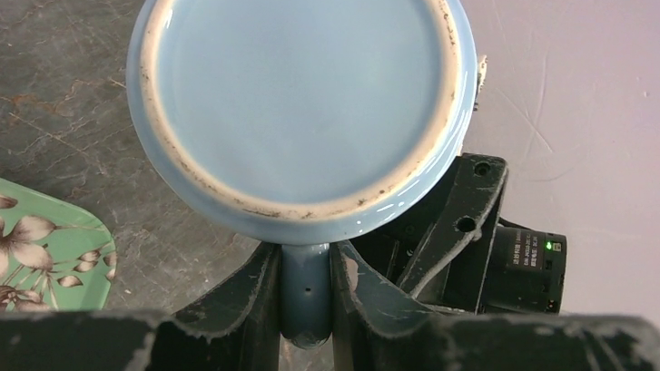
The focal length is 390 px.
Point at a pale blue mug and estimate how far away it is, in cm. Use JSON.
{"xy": [300, 72], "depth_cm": 10.5}
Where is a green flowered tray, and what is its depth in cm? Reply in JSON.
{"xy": [17, 250], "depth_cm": 28.8}
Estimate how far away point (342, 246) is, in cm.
12.0
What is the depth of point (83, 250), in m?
0.320
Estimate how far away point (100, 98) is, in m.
0.356
